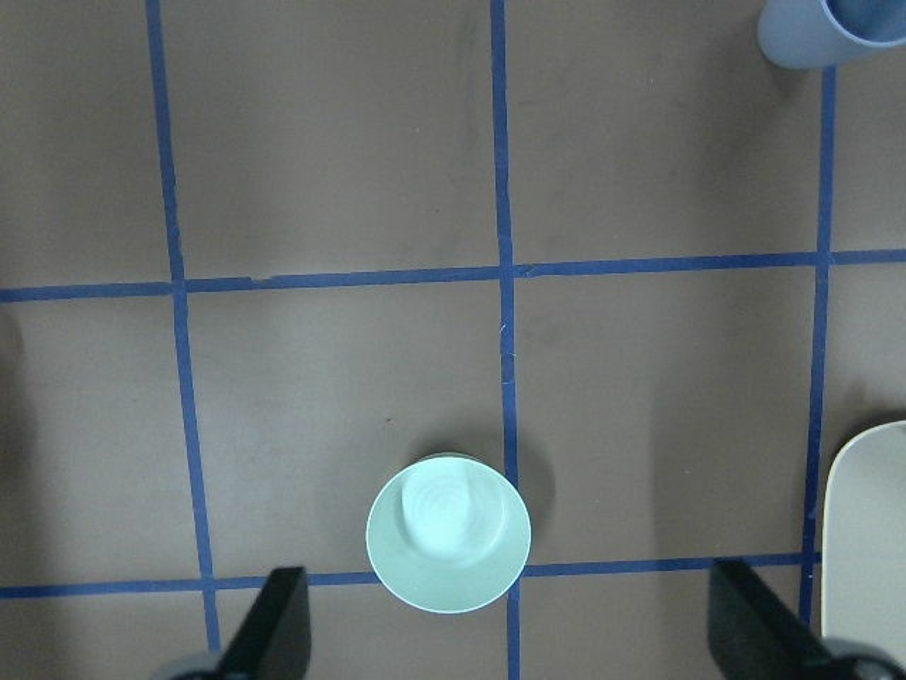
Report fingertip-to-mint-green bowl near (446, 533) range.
374 mm.
